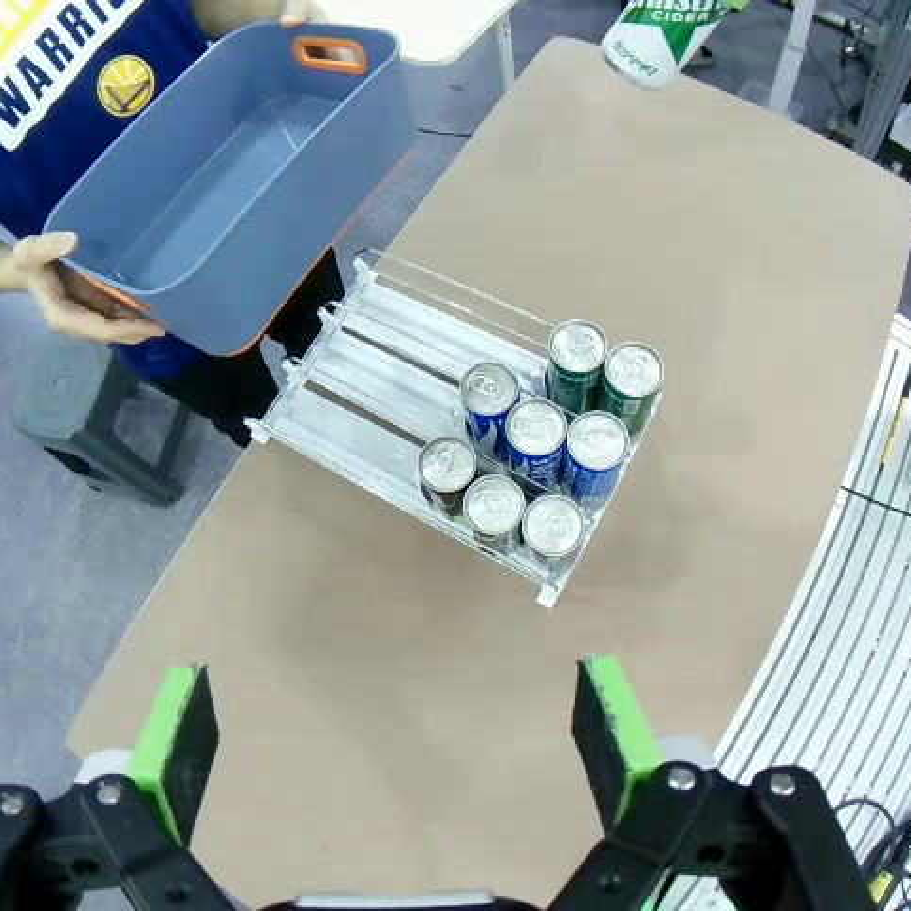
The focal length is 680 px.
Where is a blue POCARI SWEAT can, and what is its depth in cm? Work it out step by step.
Location: (596, 441)
Endpoints: (567, 455), (622, 461)
Size in the image = √((622 - 567)² + (461 - 455)²) = 55 px
Actual size ≈ 4.7 cm
Distance from the camera = focal length · actual size / size in the image = 680 · 4.7 / 55 = 58.1 cm
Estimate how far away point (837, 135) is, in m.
1.676
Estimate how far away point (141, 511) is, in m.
1.769
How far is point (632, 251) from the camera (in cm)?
74.8
